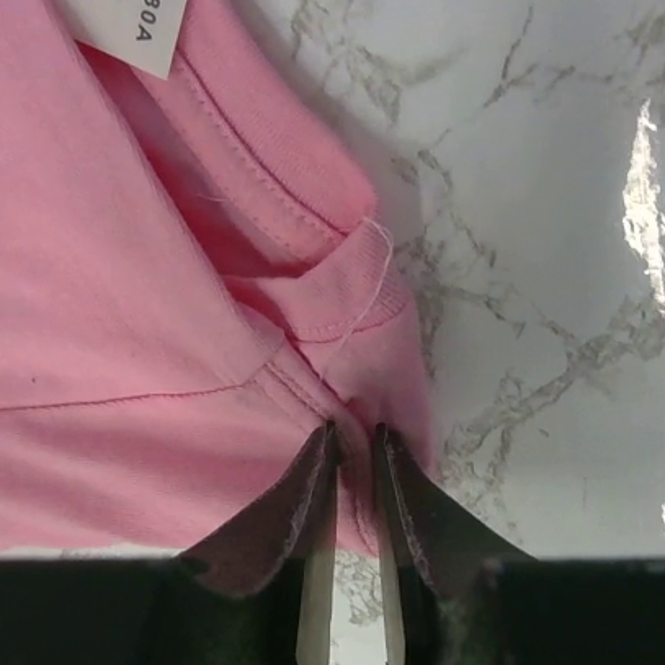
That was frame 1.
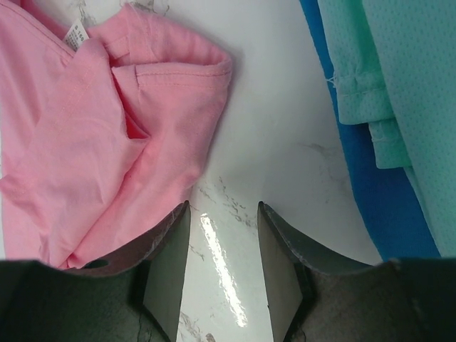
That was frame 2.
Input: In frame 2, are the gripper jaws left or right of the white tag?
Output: right
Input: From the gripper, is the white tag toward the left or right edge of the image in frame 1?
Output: left
